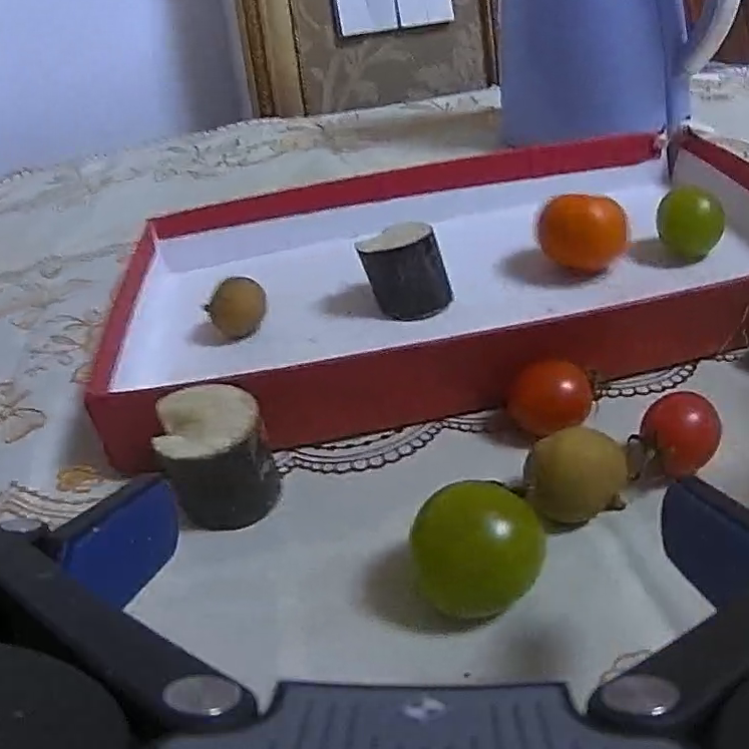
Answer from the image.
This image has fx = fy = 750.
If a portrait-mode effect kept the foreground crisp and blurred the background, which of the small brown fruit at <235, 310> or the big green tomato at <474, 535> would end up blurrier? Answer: The small brown fruit
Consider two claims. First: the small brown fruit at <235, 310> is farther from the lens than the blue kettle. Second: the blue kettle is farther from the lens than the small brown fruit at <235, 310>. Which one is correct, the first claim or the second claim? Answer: The second claim
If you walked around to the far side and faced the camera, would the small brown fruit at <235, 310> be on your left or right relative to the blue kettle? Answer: Right
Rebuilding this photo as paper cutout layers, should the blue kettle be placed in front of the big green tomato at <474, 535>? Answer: No
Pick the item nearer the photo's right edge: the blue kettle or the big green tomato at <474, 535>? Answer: The blue kettle
